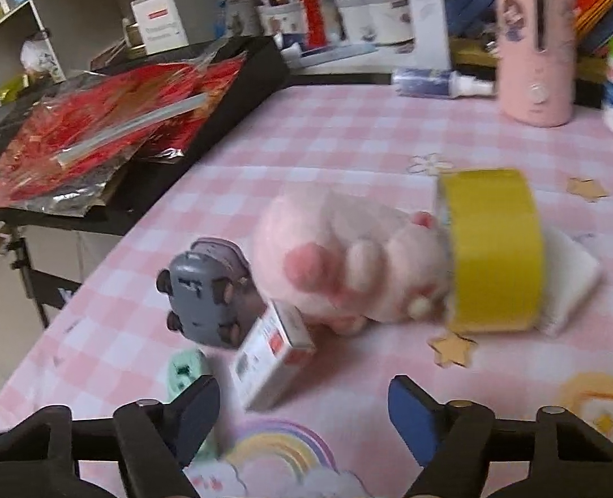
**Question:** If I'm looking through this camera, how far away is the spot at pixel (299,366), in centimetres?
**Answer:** 20.2 cm.

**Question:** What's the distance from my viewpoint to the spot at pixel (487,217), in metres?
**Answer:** 0.183 m.

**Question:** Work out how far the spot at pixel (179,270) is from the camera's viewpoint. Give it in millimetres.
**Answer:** 229 mm.

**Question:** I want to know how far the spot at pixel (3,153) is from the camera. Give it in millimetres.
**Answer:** 643 mm.

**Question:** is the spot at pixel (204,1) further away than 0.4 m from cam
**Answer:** Yes.

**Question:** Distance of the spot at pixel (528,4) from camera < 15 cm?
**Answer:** No.

